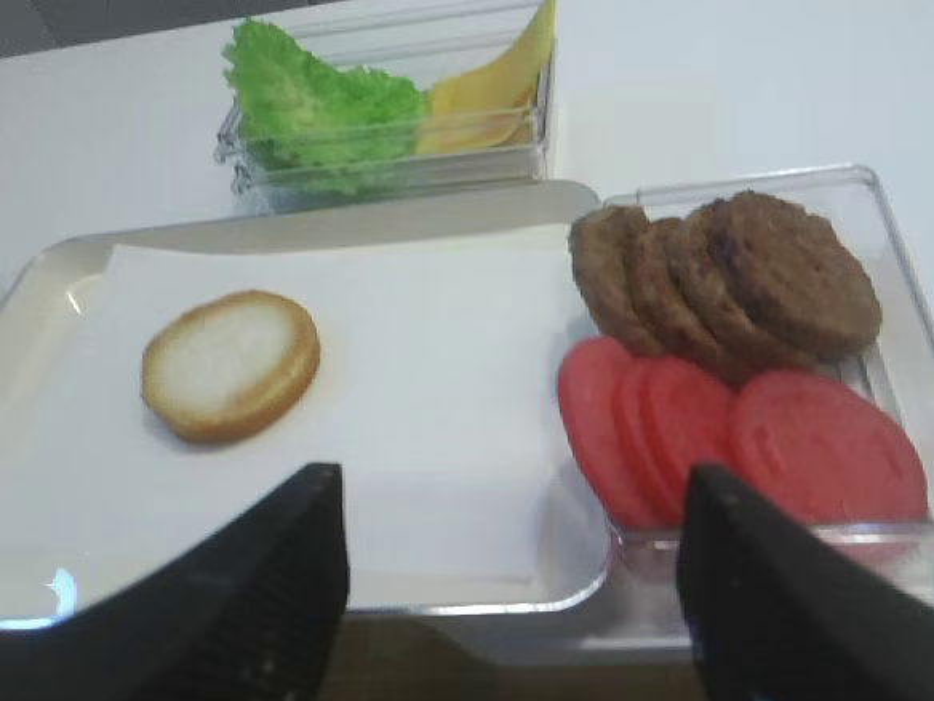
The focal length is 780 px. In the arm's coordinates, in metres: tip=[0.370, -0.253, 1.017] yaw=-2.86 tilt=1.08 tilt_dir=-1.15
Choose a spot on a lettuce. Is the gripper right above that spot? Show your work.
Lettuce: at (317, 120)
Where the gripper would land: below the picture
Gap right in the picture ~ -0.168 m
Gap up in the picture ~ 0.381 m
Picture right, in the arm's axes = (cos(yaw), sin(yaw)) = (cos(-2.86), sin(-2.86)) = (-0.961, -0.278)
Picture up, in the arm's axes = (-sin(yaw), cos(yaw)) = (0.278, -0.961)
Move = gap right * picture right + gap up * picture up = -0.168 * (-0.961, -0.278) + 0.381 * (0.278, -0.961) = (0.267, -0.319) m
Target = tip + move = (0.370, -0.253) + (0.267, -0.319) = (0.637, -0.572) m
Length of the move = sqrt(0.267**2 + (-0.319)**2) = 0.416 m
Lined up (within 0.02 m)? 0.416 >= 0.02, so no
